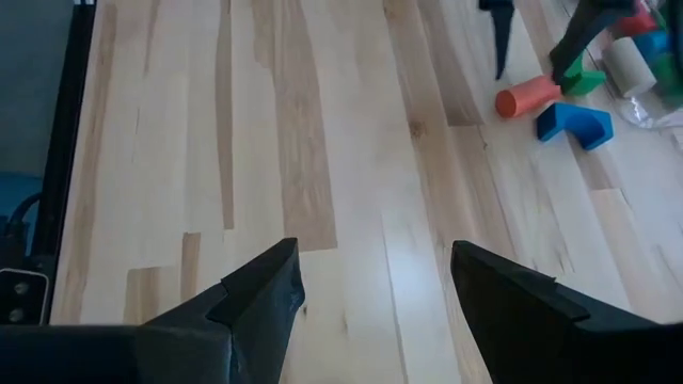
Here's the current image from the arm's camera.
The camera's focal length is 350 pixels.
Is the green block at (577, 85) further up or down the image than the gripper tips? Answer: In the image, the green block at (577, 85) appears further up.
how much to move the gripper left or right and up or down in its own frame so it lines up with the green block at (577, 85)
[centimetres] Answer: It's 24.4 centimetres right and 3.4 centimetres up in the gripper's frame.
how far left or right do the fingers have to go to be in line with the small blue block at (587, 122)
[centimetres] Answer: Close to 23.8 centimetres right.
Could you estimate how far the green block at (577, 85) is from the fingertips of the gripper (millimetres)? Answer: 391 millimetres.
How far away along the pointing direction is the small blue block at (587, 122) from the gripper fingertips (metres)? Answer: Approximately 0.264 metres.
